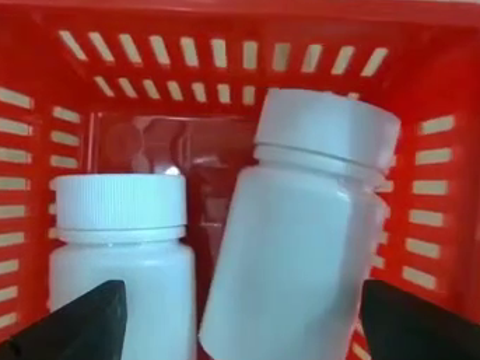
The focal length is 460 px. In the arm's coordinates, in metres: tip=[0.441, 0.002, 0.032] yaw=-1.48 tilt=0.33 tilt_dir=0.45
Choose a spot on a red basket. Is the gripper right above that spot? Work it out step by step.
Red basket: pixel (107, 80)
Where the gripper would land: (255, 303)
Gap right in the image ≈ -0.042 m
Gap up in the image ≈ 0.058 m
Image right, in the arm's axes = (cos(yaw), sin(yaw)) = (cos(-1.48), sin(-1.48)) = (0.091, -0.996)
Image up, in the arm's axes = (-sin(yaw), cos(yaw)) = (0.996, 0.091)
Move = gap right × image right + gap up × image up = -0.042 × (0.091, -0.996) + 0.058 × (0.996, 0.091) = (0.054, 0.047) m
New position = tip + move = (0.441, 0.002) + (0.054, 0.047) = (0.495, 0.049) m
Distance to move = √(0.054² + 0.047²) = 0.072 m
Lined up (within 0.02 m)? 0.072 ≥ 0.02, so no
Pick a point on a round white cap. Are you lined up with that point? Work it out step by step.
Round white cap: pixel (318, 122)
Where the gripper would land: (255, 303)
Gap right in the image ≈ 0.014 m
Gap up in the image ≈ 0.042 m
Image right, in the arm's axes = (cos(yaw), sin(yaw)) = (cos(-1.48), sin(-1.48)) = (0.091, -0.996)
Image up, in the arm's axes = (-sin(yaw), cos(yaw)) = (0.996, 0.091)
Move = gap right × image right + gap up × image up = 0.014 × (0.091, -0.996) + 0.042 × (0.996, 0.091) = (0.043, -0.010) m
New position = tip + move = (0.441, 0.002) + (0.043, -0.010) = (0.484, -0.008) m
Distance to move = √(0.043² + (-0.010)²) = 0.044 m
Lined up (within 0.02 m)? 0.044 ≥ 0.02, so no
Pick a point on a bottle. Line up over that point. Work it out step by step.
Bottle: pixel (305, 216)
Where the gripper would land: (255, 303)
Gap right in the image ≈ 0.011 m
Gap up in the image ≈ 0.021 m
Image right, in the arm's axes = (cos(yaw), sin(yaw)) = (cos(-1.48), sin(-1.48)) = (0.091, -0.996)
Image up, in the arm's axes = (-sin(yaw), cos(yaw)) = (0.996, 0.091)
Move = gap right × image right + gap up × image up = 0.011 × (0.091, -0.996) + 0.021 × (0.996, 0.091) = (0.022, -0.009) m
New position = tip + move = (0.441, 0.002) + (0.022, -0.009) = (0.463, -0.007) m
Distance to move = √(0.022² + (-0.009)²) = 0.024 m
Lined up already (within 0.02 m)? 0.024 ≥ 0.02, so no
